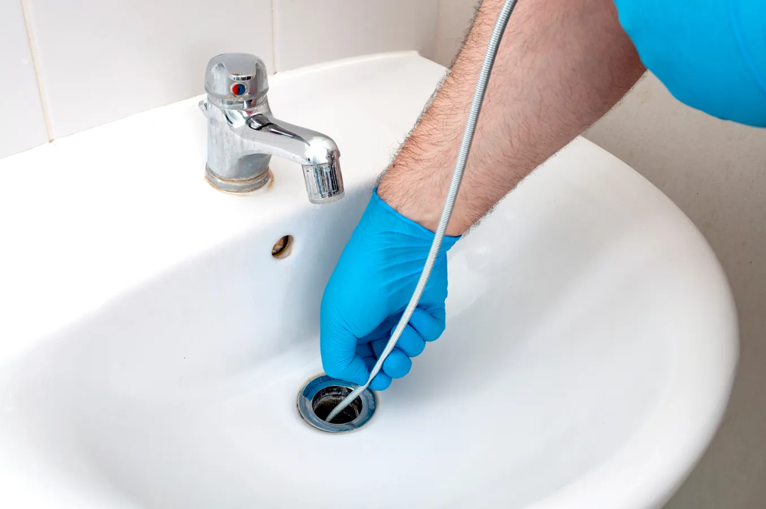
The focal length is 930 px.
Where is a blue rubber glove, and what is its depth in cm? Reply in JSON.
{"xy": [381, 297], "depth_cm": 77.4}
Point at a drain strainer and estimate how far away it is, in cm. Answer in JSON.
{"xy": [328, 401], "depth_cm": 81.3}
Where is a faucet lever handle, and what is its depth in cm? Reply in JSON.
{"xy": [236, 80], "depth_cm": 67.8}
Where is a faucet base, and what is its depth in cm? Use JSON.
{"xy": [237, 181], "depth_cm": 74.8}
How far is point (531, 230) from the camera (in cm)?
83.6
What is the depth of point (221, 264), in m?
0.718
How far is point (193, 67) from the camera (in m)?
0.803
